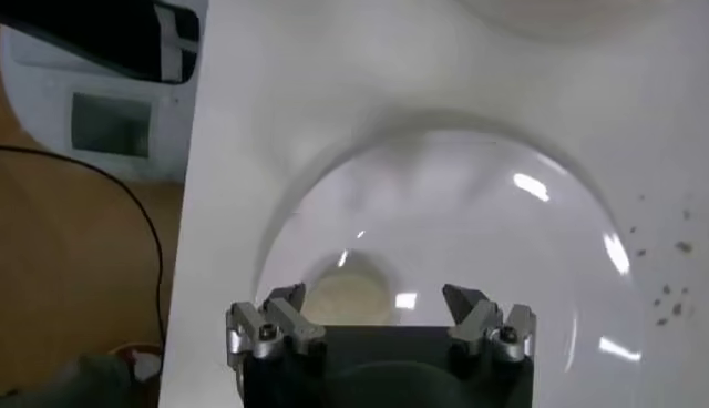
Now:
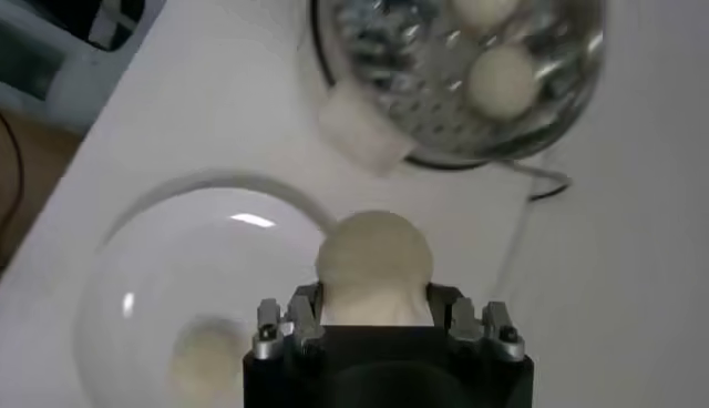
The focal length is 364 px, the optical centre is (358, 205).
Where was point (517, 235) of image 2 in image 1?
out of view
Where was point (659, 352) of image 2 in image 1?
out of view
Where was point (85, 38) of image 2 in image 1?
[160, 78]
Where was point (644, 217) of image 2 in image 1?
out of view
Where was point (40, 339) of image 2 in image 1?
out of view
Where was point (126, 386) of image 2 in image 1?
out of view
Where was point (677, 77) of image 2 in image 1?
out of view
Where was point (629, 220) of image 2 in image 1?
out of view
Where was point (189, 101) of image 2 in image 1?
[293, 50]
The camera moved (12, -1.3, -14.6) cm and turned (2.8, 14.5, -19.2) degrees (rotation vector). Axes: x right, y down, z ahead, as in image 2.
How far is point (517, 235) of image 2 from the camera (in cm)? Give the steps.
In image 1: out of view, so can't triangulate
Depth ≈ 58.9 cm
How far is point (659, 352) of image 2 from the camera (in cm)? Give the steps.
In image 1: out of view, so can't triangulate
Depth ≈ 66.3 cm
